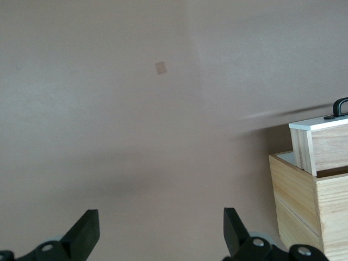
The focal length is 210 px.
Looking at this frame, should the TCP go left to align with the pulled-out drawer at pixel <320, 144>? Nope.
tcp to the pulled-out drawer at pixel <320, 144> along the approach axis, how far Something like 27.5 cm.
